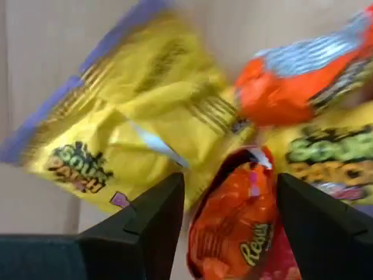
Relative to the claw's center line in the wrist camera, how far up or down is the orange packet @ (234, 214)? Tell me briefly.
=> Should be 0.9 centimeters down.
